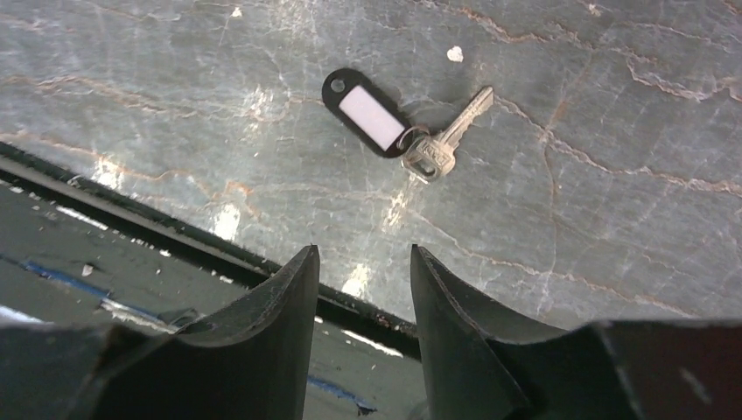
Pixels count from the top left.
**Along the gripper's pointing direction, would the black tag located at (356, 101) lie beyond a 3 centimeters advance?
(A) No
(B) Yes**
(B)

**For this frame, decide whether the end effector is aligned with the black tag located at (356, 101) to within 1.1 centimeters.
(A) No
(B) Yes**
(A)

